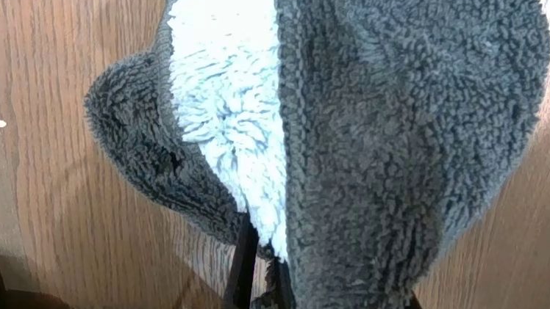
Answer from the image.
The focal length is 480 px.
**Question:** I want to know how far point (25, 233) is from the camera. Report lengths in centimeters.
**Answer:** The camera depth at point (25, 233) is 49.5 cm.

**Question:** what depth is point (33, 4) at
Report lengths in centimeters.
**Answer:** Point (33, 4) appears at a camera distance of 42.0 cm.

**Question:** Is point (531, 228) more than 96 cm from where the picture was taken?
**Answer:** no

